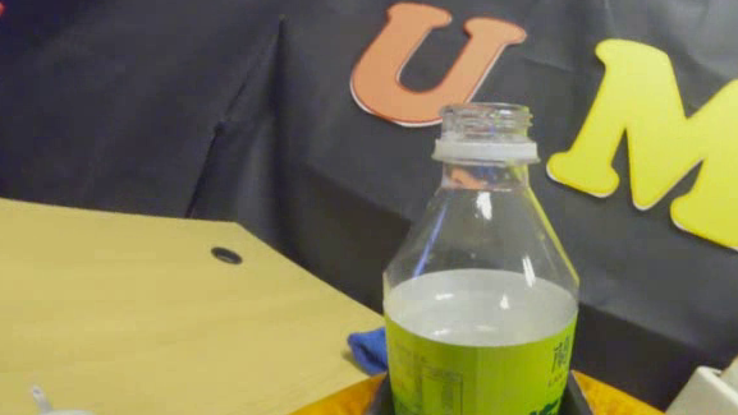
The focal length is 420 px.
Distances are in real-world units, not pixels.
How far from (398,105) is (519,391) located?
730mm

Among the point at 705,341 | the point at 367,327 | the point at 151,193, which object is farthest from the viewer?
the point at 151,193

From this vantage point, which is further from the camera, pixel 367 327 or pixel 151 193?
pixel 151 193

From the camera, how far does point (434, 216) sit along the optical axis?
0.124 m

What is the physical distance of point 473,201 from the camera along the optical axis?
0.385 ft

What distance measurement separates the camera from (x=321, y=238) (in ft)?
2.656

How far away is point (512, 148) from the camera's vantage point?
0.112 m

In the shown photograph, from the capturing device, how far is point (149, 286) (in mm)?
480

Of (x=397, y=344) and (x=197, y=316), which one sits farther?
(x=197, y=316)

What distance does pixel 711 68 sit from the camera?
45.6 centimetres

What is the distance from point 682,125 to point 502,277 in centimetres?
58.6

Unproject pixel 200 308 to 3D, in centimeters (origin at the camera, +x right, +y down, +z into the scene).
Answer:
(-22.9, 14.5, 49.3)

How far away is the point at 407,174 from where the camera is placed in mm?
722

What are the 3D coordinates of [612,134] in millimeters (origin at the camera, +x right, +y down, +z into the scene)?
(366, -130, 538)

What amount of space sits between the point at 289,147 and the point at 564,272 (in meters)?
0.838

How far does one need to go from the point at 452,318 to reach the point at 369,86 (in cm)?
78.6

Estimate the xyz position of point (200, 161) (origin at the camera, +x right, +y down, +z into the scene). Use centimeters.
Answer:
(-44.8, -12.7, 100.1)

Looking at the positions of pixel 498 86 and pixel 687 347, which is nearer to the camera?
pixel 687 347

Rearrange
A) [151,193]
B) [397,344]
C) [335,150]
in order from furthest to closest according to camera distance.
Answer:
1. [151,193]
2. [335,150]
3. [397,344]

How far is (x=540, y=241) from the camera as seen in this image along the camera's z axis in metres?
0.112

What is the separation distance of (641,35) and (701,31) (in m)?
0.119

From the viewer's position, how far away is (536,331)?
10.0 centimetres

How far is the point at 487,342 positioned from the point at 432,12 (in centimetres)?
88.5
